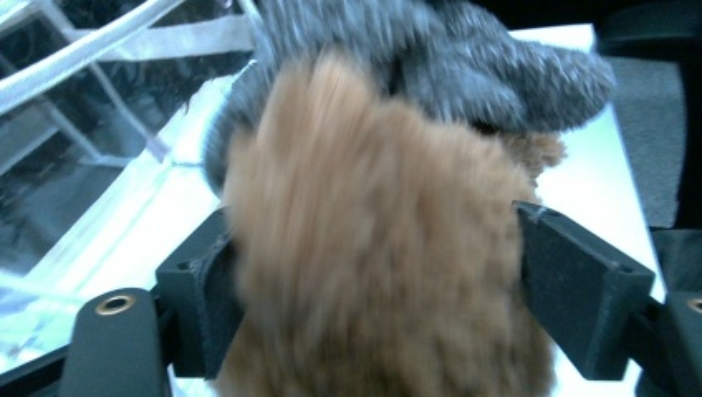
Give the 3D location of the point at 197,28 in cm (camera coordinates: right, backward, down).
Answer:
(-12.8, -29.8, -14.2)

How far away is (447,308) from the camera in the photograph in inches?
3.12

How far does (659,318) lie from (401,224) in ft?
0.157

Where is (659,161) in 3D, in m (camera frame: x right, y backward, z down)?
(0.931, -1.075, -0.113)

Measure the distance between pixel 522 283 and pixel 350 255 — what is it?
4.5 centimetres

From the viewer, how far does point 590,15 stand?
0.421 meters

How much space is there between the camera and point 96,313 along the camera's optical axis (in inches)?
2.38

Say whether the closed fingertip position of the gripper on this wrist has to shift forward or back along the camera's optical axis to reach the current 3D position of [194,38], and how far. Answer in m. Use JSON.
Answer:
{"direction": "forward", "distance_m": 0.193}

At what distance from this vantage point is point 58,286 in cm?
35.8

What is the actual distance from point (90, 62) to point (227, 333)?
17.7 cm

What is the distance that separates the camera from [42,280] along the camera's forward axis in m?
0.370

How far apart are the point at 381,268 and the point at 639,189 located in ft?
4.164

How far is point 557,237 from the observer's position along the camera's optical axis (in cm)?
7.8

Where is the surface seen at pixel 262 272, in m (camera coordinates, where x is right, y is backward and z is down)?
(-0.019, -0.078, 0.016)

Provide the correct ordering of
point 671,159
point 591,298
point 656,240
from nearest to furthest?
point 591,298, point 656,240, point 671,159

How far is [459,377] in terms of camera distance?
3.16 inches

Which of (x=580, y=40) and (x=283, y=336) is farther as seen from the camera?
(x=580, y=40)

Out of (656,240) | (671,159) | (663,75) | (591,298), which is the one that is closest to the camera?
(591,298)

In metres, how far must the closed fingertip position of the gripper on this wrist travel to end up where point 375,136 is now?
0.042

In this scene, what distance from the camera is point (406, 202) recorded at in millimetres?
78

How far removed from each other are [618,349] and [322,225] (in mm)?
63

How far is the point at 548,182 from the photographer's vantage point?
0.299 meters

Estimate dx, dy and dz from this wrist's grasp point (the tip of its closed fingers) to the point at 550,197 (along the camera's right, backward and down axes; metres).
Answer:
(0.152, -0.176, -0.008)

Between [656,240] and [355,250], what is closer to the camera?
[355,250]

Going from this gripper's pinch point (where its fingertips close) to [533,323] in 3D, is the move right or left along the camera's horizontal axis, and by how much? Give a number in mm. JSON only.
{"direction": "right", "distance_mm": 34}

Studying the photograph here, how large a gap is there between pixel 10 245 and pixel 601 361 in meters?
0.502
